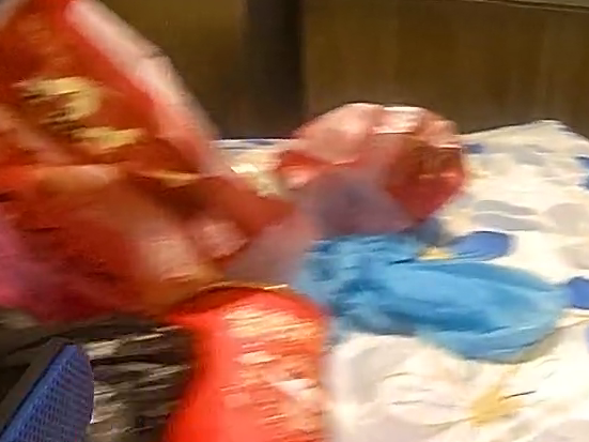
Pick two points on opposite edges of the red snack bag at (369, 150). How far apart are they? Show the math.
Physical span ≈ 7.1 cm
Edge pixels: (367, 104), (375, 231)
Apparent span = √((375 - 367)² + (231 - 104)²) = 127 px
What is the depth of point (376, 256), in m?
0.326
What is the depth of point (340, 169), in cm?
33.7
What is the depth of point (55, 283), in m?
0.241
